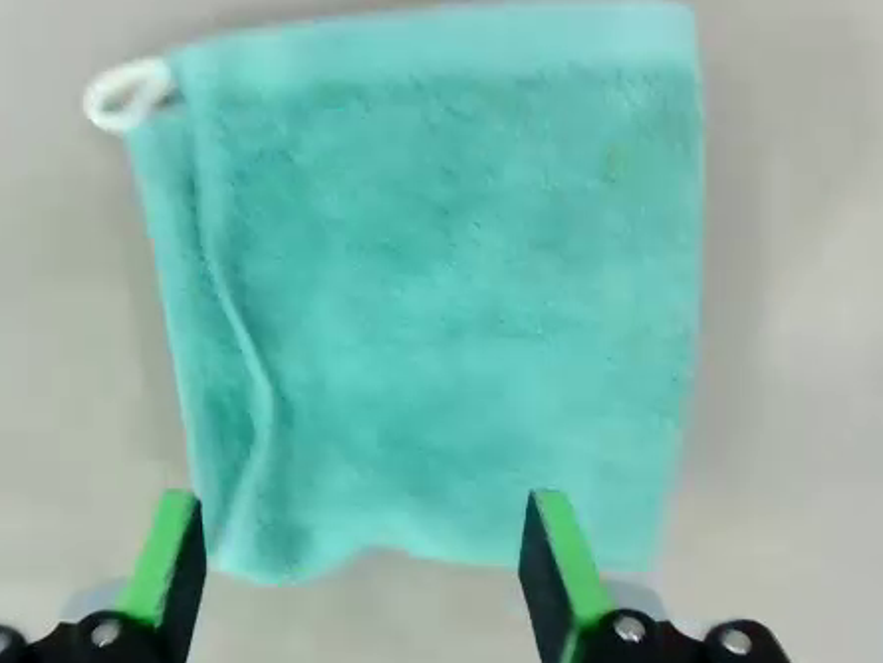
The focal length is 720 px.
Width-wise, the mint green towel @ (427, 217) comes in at 16.7 cm.
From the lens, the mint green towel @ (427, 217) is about 20.7 cm away.
